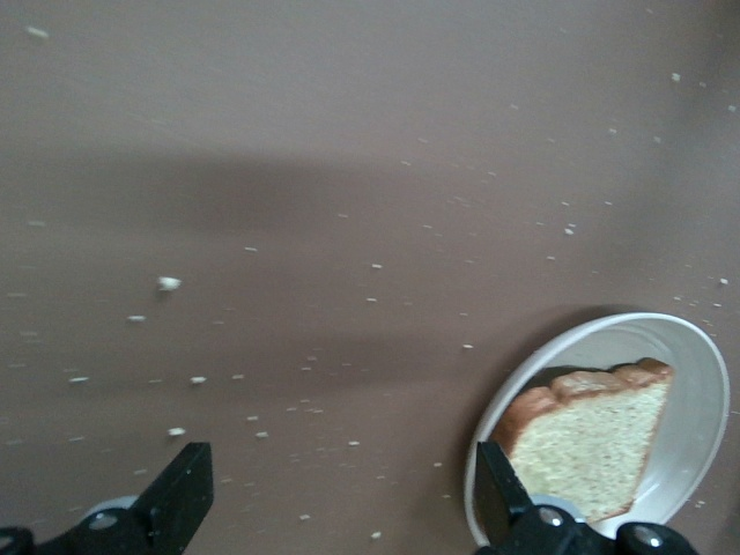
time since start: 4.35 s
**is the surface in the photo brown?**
yes, it's brown

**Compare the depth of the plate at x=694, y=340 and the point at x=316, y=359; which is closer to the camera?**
the point at x=316, y=359

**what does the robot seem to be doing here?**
it seems to be handling a slice of bread in a white dish, either picking it up or setting it down.

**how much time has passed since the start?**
4.35 seconds

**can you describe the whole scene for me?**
a slice of bread sits in a round white dish at the lower right of a brown surface with lots of small pale specks. two black gripper fingers reach in from the bottom edge, one of them right in front of the dish. the rest of the surface is mostly empty, with some soft shadows across it.

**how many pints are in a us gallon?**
8 pints

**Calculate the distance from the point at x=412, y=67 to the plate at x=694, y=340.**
approximately 26.8 cm

